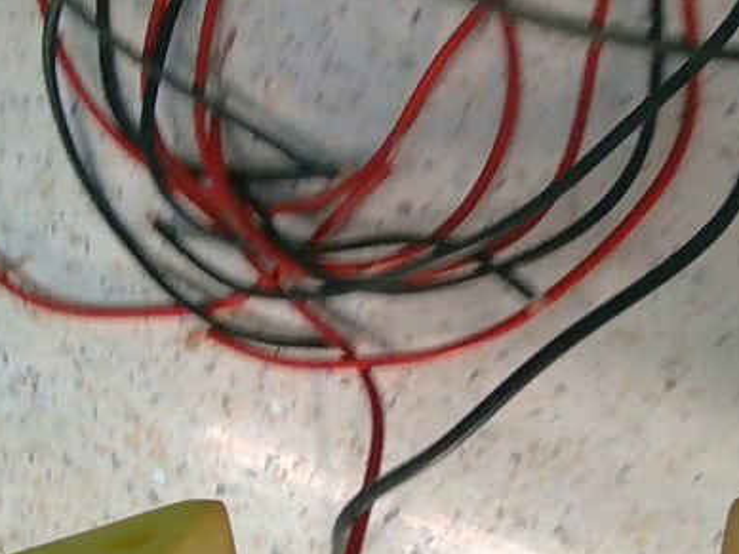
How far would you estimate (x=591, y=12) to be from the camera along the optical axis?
0.170 meters

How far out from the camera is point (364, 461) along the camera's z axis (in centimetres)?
19.1

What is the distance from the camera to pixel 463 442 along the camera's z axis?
0.595 feet

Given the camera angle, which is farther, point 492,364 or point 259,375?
point 259,375

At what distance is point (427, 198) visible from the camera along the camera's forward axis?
0.185 metres

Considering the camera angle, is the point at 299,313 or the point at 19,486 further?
the point at 19,486

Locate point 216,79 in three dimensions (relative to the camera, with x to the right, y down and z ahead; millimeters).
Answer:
(-41, -53, 206)

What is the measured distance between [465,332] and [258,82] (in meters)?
0.086

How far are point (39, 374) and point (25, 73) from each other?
0.287 ft

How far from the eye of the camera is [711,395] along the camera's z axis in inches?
6.32

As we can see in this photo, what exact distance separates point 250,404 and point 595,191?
0.343ft

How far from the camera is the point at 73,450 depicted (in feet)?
0.730

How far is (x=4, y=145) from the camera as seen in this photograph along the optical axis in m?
0.231

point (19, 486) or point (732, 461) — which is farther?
point (19, 486)

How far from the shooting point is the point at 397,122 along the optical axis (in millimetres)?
185

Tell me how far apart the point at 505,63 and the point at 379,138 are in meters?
0.036

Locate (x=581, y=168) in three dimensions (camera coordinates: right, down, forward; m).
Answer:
(0.048, -0.025, 0.165)

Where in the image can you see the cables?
(408, 120)
